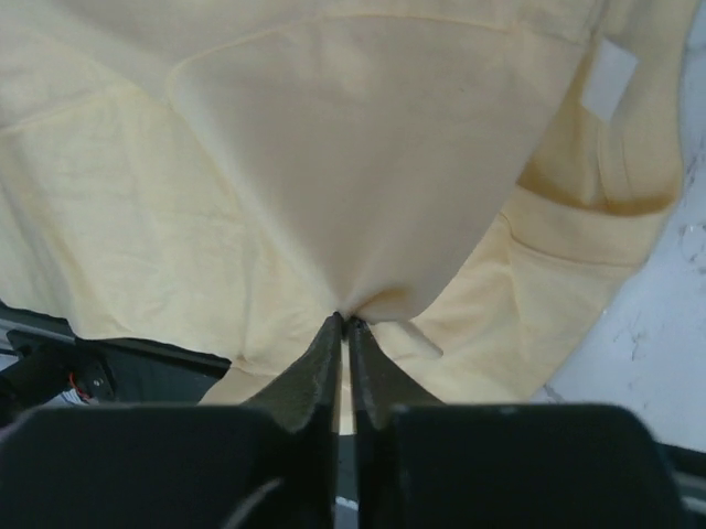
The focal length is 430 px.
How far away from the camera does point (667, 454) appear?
0.256m

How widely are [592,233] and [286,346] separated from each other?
0.806 ft

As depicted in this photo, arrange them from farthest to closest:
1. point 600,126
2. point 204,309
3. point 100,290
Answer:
point 100,290
point 204,309
point 600,126

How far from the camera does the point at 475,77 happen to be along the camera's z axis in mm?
208

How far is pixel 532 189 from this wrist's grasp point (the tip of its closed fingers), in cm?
13.9

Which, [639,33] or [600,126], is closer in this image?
[639,33]

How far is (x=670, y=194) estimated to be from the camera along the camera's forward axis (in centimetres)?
20.1

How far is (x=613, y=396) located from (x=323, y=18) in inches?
10.80

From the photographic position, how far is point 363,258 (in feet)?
0.556

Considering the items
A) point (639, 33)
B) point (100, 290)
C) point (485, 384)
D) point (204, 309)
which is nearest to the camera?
point (639, 33)

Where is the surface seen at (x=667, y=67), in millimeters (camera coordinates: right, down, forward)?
(135, -84, 182)

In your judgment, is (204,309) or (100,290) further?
(100,290)

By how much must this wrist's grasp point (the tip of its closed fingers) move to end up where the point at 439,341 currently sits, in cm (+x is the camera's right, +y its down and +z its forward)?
(6.3, 3.1, 14.6)

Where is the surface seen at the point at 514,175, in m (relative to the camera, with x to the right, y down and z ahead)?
(0.078, -0.043, 0.206)

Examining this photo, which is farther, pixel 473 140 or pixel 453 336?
pixel 453 336

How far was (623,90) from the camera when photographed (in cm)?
19.1

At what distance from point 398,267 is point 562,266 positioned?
120 mm

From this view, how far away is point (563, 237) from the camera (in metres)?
0.230

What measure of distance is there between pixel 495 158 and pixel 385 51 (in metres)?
0.080

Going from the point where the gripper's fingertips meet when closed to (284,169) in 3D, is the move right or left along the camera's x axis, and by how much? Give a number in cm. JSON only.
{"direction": "left", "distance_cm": 3.4}

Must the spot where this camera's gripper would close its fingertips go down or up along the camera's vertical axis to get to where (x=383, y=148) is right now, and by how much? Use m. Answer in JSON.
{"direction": "up", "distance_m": 0.081}

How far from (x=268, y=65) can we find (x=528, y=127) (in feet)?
0.481

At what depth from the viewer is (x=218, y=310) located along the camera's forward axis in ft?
1.267

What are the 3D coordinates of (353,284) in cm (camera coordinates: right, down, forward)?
(0.1, 0.7, 16.0)

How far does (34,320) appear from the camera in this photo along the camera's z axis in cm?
55.0

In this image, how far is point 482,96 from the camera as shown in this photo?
0.685 ft

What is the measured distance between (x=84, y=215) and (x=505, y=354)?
398 mm
